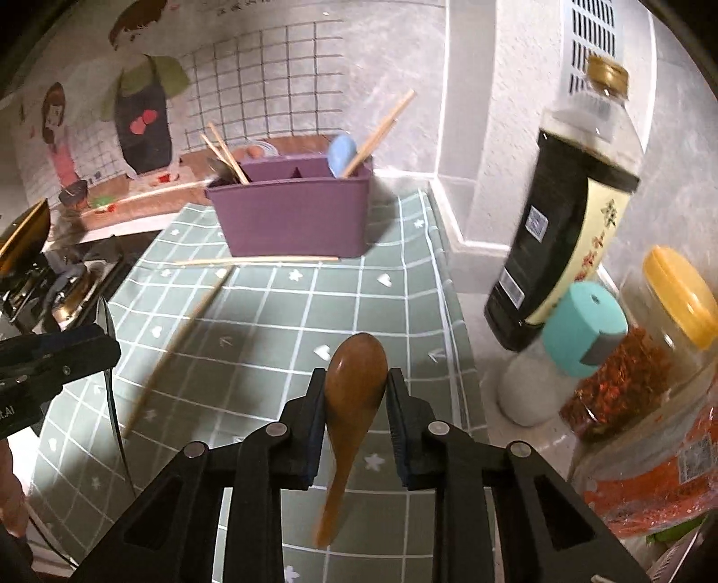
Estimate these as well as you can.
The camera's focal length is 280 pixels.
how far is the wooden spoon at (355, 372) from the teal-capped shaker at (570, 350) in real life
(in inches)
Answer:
5.0 inches
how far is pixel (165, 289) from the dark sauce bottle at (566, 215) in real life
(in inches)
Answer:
16.6 inches
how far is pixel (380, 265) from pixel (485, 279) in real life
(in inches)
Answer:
4.7 inches
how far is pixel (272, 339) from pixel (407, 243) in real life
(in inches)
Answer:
7.8 inches
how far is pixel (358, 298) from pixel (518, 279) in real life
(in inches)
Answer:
6.2 inches
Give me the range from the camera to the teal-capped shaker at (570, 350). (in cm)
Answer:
12.5 centimetres
